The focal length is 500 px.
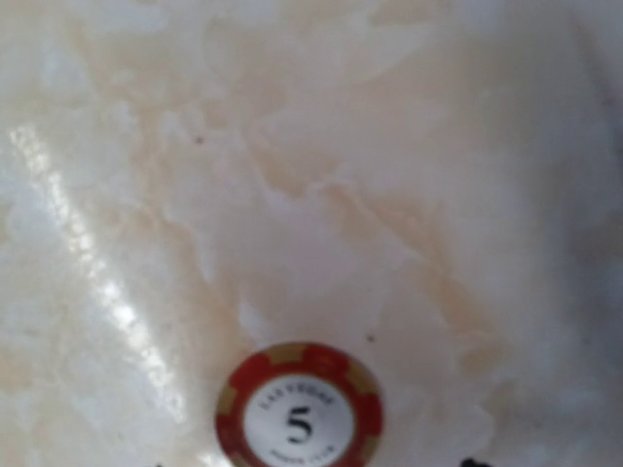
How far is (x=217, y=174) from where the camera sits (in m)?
0.110

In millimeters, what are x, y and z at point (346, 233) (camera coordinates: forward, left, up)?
(111, -9, 0)

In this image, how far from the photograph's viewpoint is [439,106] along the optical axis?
0.109m

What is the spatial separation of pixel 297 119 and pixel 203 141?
2.1cm

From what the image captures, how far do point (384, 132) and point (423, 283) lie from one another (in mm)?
36

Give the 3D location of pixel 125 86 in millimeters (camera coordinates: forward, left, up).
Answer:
(107, 42, 34)

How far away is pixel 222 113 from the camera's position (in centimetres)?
10.8

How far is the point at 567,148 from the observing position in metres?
0.110

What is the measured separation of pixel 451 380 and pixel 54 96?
0.117 meters

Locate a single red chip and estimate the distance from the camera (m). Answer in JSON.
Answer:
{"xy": [298, 407], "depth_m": 0.115}

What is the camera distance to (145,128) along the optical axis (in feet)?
0.356

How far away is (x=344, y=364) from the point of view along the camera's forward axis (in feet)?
0.375

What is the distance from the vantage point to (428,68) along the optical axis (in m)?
0.108

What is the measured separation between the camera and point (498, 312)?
11.3 centimetres

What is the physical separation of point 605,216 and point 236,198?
0.090 meters
